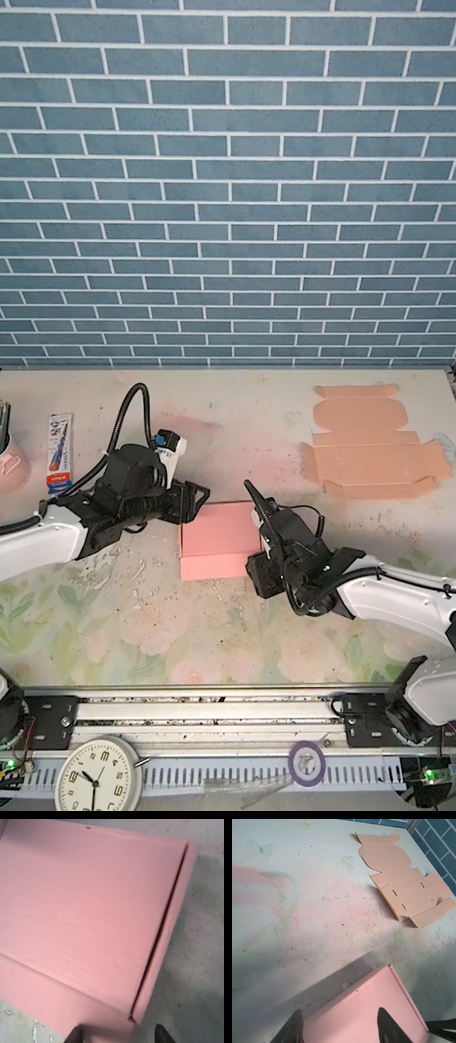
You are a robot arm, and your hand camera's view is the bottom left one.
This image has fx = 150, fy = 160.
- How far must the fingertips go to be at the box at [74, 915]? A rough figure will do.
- 76 mm
